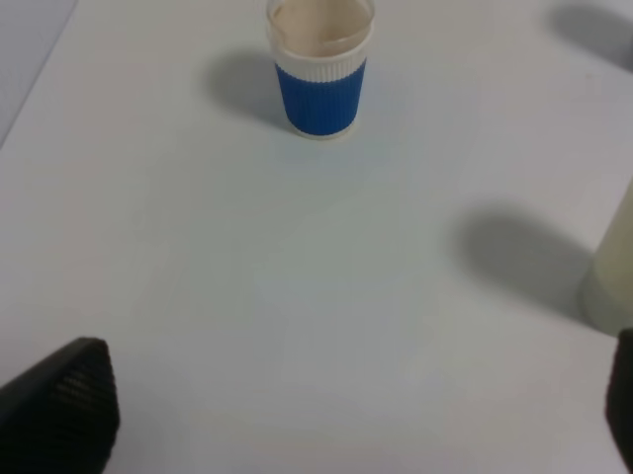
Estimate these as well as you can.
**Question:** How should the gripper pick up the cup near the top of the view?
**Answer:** Grip it gently around its sides and keep it upright so that it isn't crushed or tipped over.

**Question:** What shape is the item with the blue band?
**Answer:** A tapered cylinder, narrower at the bottom

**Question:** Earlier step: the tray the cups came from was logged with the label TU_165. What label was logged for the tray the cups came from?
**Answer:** The tray was logged with the label TU_165.

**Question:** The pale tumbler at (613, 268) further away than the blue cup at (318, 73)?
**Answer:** No.

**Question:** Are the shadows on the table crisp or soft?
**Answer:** The shadows on the table are soft and blurry at the edges.

